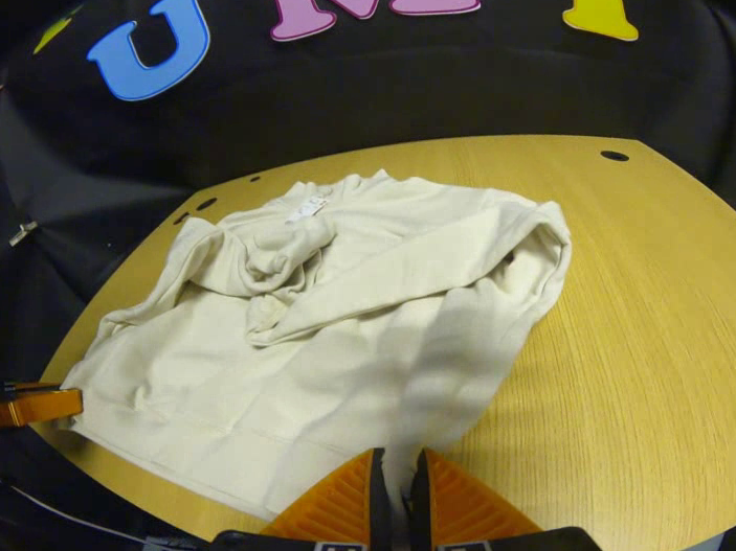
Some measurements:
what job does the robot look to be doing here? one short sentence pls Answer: It appears to be folding a cream long-sleeved top on a table, with the sleeves already brought in over the body.
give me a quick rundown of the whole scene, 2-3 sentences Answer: A cream long-sleeved garment lies on a light wooden table, with orange and black gripper fingers at the bottom of the view and another orange gripper part at the left edge. Black material covers the background behind the table. Large colorful letters in blue, pink and yellow are partly visible along the top.
quick check: the point at (585,285) or the point at (608,412) closer to cam? Answer: The point at (608,412)
what is distance of the sweatshirt located at (331,344) to the camera Answer: About 25.5 centimeters
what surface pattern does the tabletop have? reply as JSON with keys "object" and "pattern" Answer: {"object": "tabletop", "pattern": "wood grain"}
